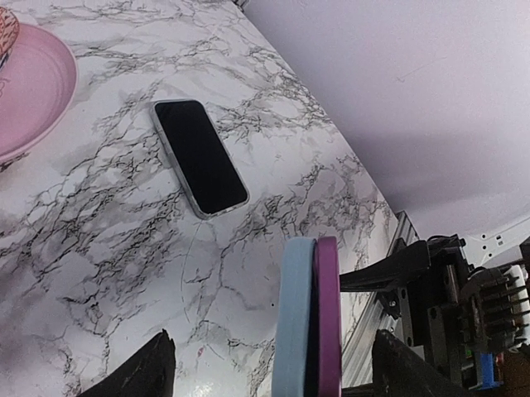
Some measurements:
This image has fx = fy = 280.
By how much, and which way, is the phone seen at 216,190 off to the side of the gripper? Report lengths in cm. No need to be exact. left 6 cm
Tell me whether the jaws would still fall short of the phone seen at 216,190 once pushed 50 cm along their axis. nope
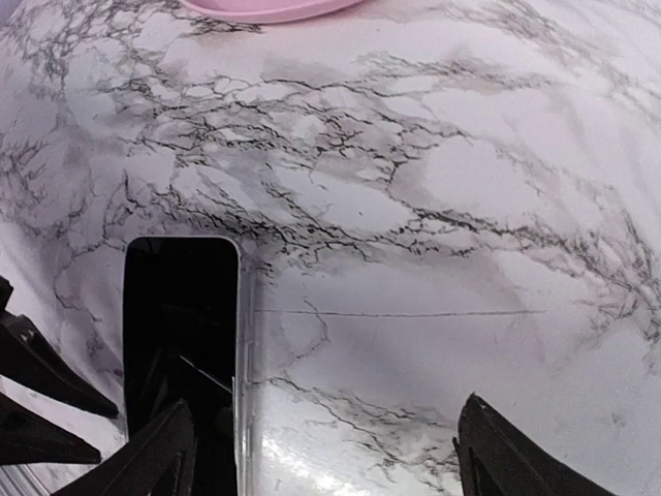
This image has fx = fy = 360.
By how much, and which way, is the pink plate seen at 287,12 off to the side of the gripper? Report lengths in cm. No need to be exact. left 2 cm
Tell me whether the jaws would still fall short of the pink plate seen at 287,12 once pushed 13 cm along their axis. yep
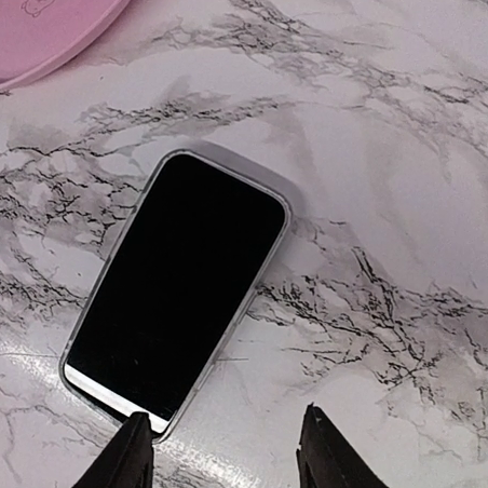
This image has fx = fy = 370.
By how much, and which way, is the pink plate seen at 1,39 off to the side of the gripper? Report lengths in cm. No need to be exact. left 18 cm
Tell me whether the jaws would still fall short of the phone seen at 205,227 once pushed 20 cm along their axis. nope
